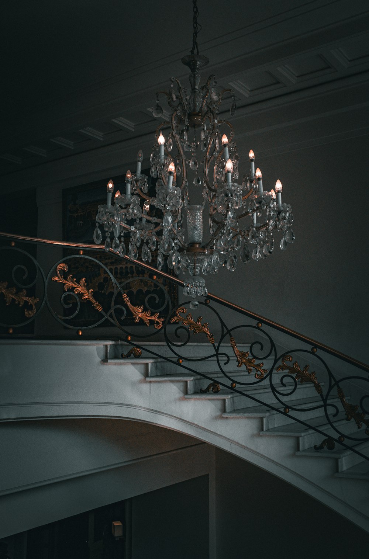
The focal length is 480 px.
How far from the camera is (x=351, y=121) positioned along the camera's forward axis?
16.8ft

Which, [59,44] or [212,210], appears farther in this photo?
[59,44]

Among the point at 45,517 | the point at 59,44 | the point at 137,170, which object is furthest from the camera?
the point at 59,44

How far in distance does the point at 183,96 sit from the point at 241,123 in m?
3.05

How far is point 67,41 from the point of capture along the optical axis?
4.50m

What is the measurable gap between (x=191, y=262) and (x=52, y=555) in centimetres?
447

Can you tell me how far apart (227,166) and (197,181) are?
1.18 feet

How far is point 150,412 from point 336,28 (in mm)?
3500

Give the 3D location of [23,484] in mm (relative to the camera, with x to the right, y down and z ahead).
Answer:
(-1162, 1479, 3455)

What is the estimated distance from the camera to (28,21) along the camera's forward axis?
4.23m

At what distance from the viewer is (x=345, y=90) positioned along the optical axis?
197 inches

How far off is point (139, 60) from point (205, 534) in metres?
5.35

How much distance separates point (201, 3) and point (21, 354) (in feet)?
10.4

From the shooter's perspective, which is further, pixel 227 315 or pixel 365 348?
pixel 227 315

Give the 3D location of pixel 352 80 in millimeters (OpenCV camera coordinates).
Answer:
(1712, -2028, 4898)

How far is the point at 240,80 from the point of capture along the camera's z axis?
505cm

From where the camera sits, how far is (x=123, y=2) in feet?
13.1

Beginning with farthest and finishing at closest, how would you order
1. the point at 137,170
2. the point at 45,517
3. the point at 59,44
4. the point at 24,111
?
the point at 24,111 → the point at 59,44 → the point at 45,517 → the point at 137,170

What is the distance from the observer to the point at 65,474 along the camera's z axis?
12.2ft

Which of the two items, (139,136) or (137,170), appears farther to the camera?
(139,136)

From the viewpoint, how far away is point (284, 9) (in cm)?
401

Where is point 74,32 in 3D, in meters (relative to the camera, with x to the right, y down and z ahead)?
(-1.00, -2.25, 4.38)

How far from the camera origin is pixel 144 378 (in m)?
3.50
